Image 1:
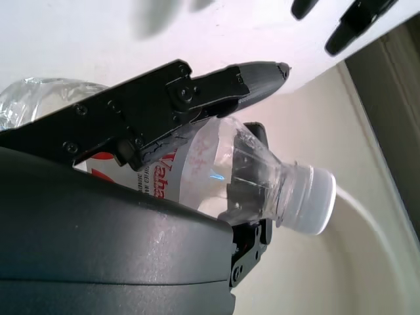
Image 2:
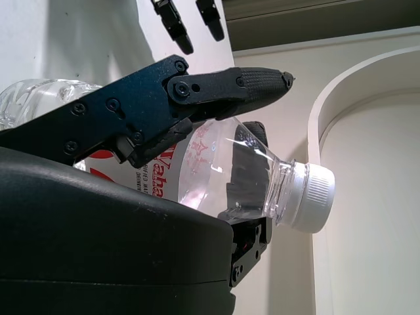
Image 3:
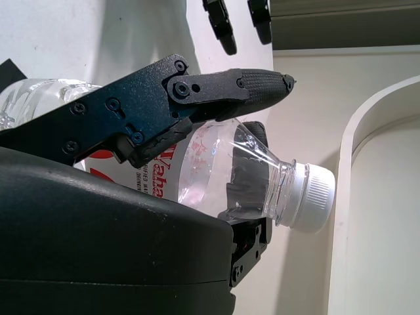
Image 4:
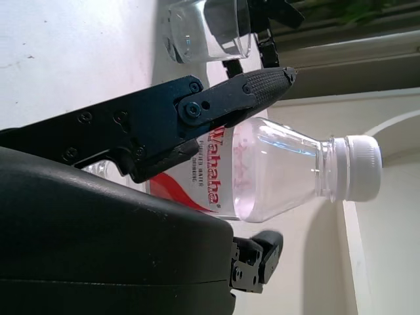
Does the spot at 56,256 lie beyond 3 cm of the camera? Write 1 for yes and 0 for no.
1

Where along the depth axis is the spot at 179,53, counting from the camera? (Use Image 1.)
39.7 cm

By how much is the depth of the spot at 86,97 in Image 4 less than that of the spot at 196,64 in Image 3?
21.0 cm

